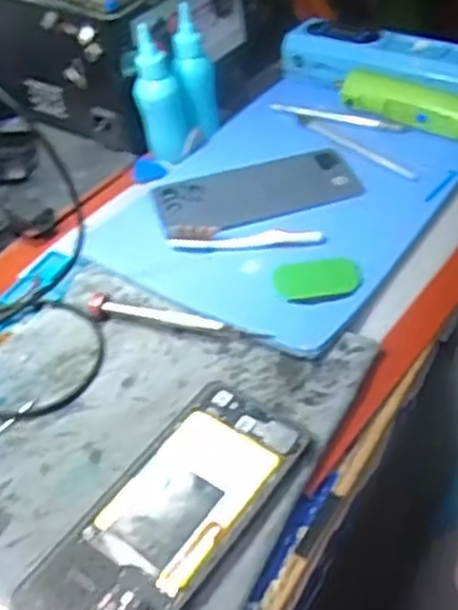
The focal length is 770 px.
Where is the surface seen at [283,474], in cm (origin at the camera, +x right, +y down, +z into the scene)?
(2.9, 8.8, 40.9)

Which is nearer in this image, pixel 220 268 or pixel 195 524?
pixel 195 524

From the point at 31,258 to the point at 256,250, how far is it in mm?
171

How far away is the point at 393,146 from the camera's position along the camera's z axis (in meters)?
0.618

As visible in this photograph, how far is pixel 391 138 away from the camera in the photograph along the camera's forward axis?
62.4 cm

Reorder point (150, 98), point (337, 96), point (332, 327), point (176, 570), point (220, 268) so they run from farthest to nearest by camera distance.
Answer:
point (337, 96)
point (150, 98)
point (220, 268)
point (332, 327)
point (176, 570)

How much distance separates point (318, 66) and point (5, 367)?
39.3 cm

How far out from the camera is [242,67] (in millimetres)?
704

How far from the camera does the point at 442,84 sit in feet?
2.023

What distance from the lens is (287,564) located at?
392mm

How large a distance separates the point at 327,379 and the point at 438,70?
1.050 feet

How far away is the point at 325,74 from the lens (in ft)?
2.243

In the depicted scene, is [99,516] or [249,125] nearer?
[99,516]

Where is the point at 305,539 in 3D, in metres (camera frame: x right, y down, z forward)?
(0.039, 0.119, 0.404)

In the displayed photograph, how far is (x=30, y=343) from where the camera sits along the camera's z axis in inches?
19.73

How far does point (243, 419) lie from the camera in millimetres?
431

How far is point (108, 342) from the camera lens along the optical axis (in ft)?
1.641

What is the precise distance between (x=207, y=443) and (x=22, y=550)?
0.355ft

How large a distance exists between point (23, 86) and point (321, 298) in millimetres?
371

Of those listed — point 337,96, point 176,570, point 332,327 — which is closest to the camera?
point 176,570

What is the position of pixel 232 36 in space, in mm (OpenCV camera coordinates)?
(3, -245, 683)

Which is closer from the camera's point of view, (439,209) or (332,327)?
(332,327)

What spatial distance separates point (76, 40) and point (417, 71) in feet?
0.939
